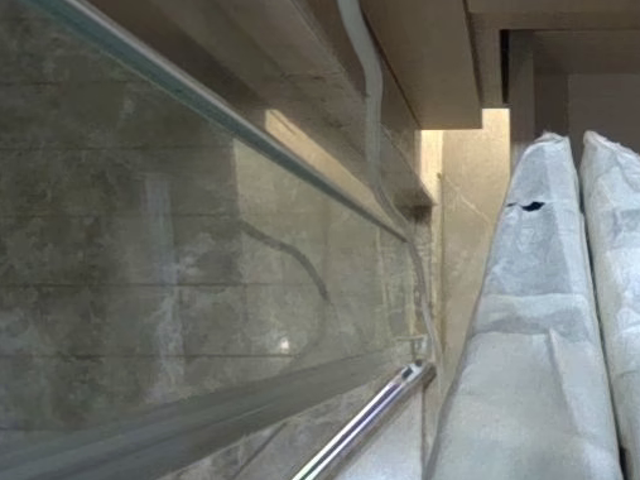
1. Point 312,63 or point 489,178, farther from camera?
It would be point 489,178.
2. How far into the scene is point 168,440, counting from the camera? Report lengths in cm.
It's 29.1 centimetres away.
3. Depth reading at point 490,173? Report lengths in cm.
It's roughly 92.9 centimetres from the lens.
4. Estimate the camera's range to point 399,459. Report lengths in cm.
That's 92.0 centimetres.
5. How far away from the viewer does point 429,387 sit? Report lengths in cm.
92.1 centimetres.
